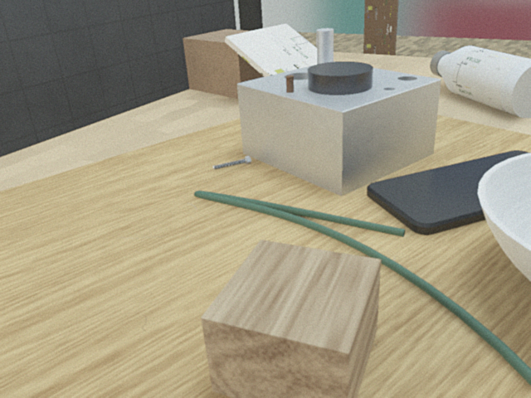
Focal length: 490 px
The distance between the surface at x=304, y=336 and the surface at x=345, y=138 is 19.1 cm.
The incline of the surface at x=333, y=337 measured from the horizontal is 0 degrees.
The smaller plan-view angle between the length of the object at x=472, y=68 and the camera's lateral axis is 72 degrees.
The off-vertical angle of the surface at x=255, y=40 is 61 degrees.
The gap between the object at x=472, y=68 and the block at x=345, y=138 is 11.6 cm.
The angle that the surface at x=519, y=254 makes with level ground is 65 degrees.
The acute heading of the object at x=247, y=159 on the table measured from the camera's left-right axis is 24 degrees.
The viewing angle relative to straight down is 63 degrees.
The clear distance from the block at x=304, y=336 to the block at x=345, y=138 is 13.0 cm.
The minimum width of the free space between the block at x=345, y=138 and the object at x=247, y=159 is 0.8 cm.
